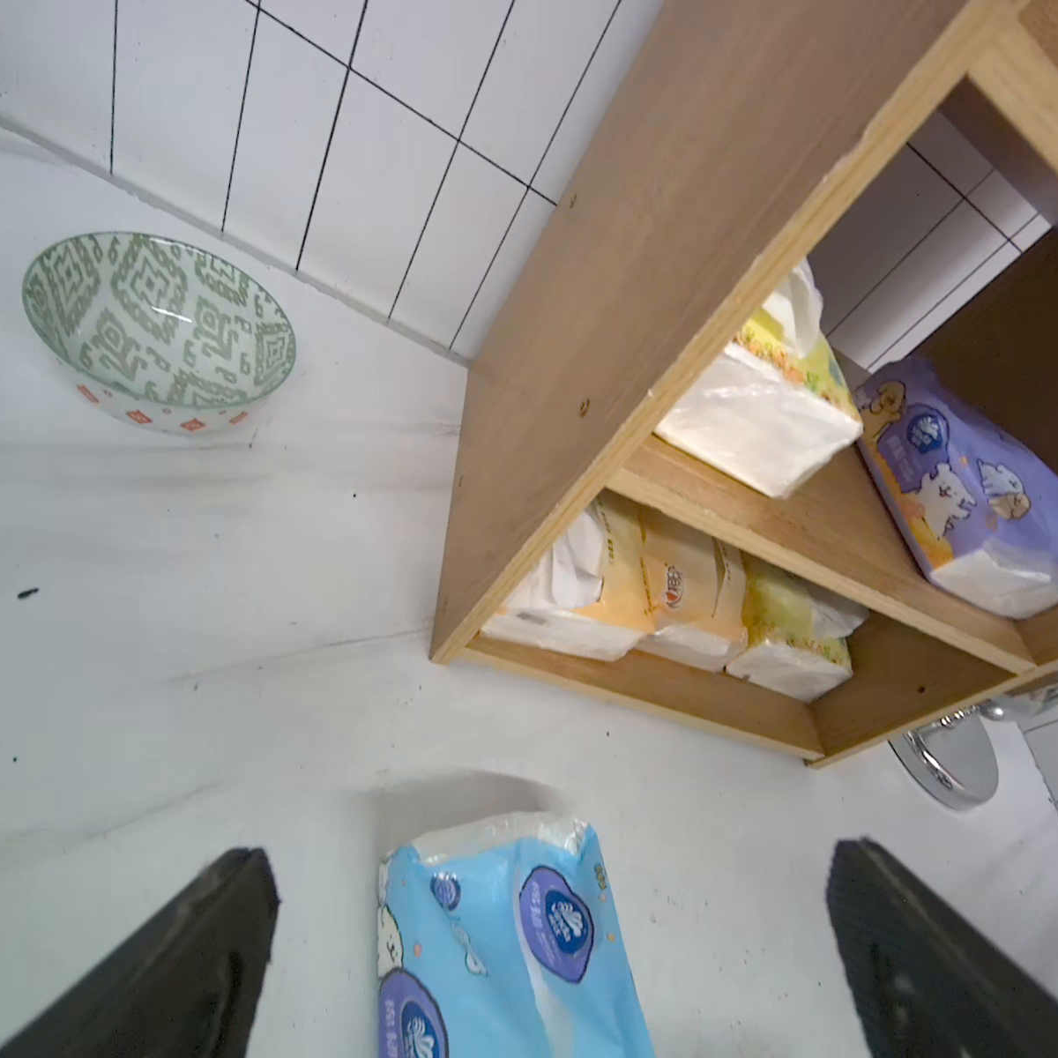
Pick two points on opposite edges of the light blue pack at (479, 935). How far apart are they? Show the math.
True span ≈ 10.8 cm
Endpoints: (378, 935), (621, 935)
Apparent span = 621 - 378 = 243 px
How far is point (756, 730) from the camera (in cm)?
41.6
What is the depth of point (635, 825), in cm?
35.0
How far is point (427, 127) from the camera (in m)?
0.411
